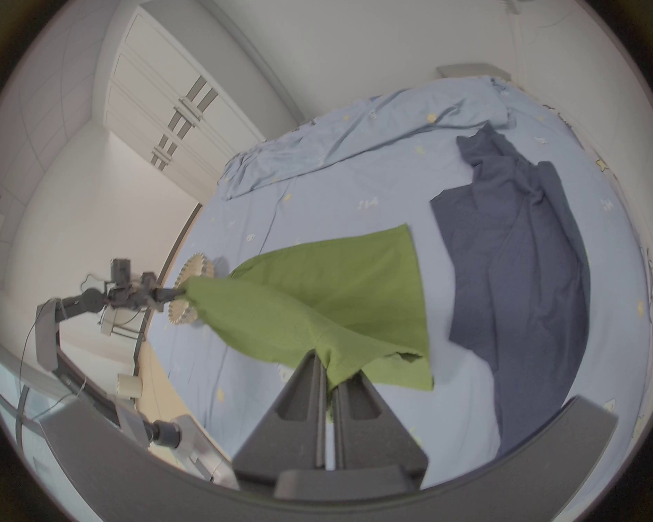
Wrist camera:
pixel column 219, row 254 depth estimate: 65.7 centimeters
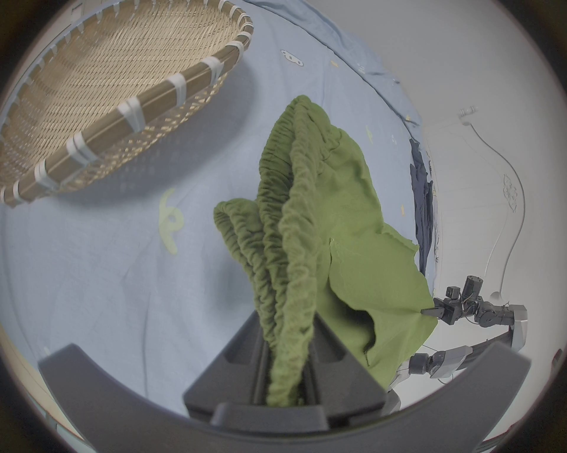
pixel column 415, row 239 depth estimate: 42.7 centimeters
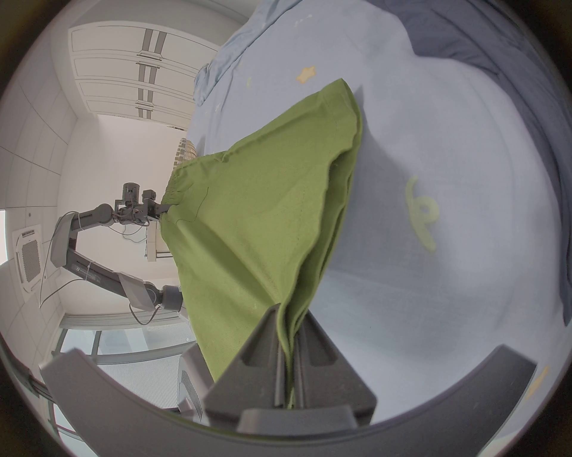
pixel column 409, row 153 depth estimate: 8.8 centimeters
